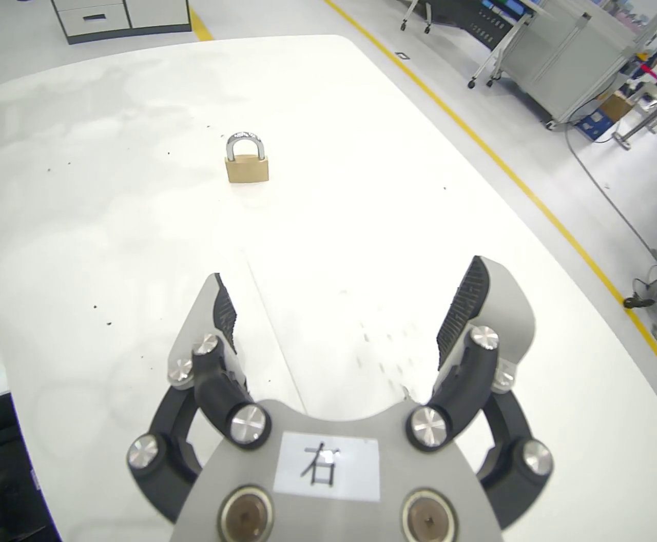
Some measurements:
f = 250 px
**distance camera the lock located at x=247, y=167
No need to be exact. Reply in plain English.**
The distance between the camera and the lock located at x=247, y=167 comes out to 1 ft.

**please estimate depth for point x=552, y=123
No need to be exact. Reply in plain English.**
Seen from the camera, point x=552, y=123 lies at a depth of 8 ft.

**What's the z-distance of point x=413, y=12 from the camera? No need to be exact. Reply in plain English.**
The distance between the camera and point x=413, y=12 comes out to 10 ft.

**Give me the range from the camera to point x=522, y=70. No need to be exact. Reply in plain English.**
The depth of point x=522, y=70 is 8 ft.

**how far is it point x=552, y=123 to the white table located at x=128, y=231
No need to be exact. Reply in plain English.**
The real-world distance between point x=552, y=123 and the white table located at x=128, y=231 is approximately 11 ft.

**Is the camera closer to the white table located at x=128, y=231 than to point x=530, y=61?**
yes

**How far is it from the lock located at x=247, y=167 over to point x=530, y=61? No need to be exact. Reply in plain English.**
The lock located at x=247, y=167 and point x=530, y=61 sit about 11 ft from each other.

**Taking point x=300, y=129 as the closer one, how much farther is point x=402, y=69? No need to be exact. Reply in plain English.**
Taking point x=300, y=129 as the reference, point x=402, y=69 is farther away by 6 ft.

